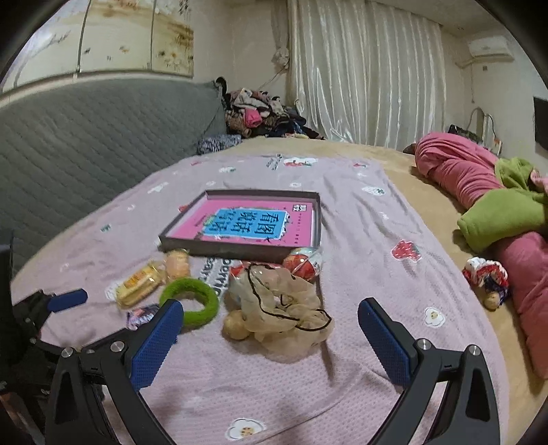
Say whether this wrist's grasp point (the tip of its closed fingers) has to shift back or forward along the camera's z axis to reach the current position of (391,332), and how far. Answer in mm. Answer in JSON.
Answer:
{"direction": "back", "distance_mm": 57}

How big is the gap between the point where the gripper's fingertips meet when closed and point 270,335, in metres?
0.08

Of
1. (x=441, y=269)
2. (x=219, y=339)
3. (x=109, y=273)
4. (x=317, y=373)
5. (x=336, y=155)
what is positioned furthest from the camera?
(x=336, y=155)

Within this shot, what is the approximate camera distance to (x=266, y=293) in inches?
7.92

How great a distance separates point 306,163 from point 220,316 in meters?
0.72

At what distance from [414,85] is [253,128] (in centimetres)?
224.7

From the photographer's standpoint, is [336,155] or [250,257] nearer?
[250,257]

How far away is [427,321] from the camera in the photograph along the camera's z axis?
0.20 m

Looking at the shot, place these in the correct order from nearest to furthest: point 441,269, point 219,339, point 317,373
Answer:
point 317,373 < point 219,339 < point 441,269

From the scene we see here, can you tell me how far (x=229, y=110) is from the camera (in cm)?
168.9

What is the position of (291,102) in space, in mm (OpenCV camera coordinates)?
(240, -1706, 2219)

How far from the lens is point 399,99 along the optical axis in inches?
73.04

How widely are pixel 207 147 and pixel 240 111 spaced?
749 mm

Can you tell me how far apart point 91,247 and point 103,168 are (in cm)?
46.6

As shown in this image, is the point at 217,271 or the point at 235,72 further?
the point at 235,72

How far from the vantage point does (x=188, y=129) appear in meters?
1.16

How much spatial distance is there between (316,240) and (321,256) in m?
0.09

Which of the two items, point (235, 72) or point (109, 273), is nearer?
point (109, 273)

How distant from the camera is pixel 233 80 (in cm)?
213.5

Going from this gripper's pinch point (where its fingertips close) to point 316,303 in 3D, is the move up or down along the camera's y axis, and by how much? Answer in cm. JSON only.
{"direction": "down", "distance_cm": 3.4}

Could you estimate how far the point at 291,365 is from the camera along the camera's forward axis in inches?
7.32

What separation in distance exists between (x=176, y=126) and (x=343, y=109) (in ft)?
6.37

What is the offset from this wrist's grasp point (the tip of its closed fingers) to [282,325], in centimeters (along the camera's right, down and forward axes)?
(0.9, 4.3, 5.3)

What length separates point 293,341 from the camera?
0.610ft

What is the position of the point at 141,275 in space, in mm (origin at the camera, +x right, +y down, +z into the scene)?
(-198, 55, 272)

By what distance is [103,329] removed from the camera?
0.21 meters

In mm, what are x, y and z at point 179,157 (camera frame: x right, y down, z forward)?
(-549, -484, 1095)
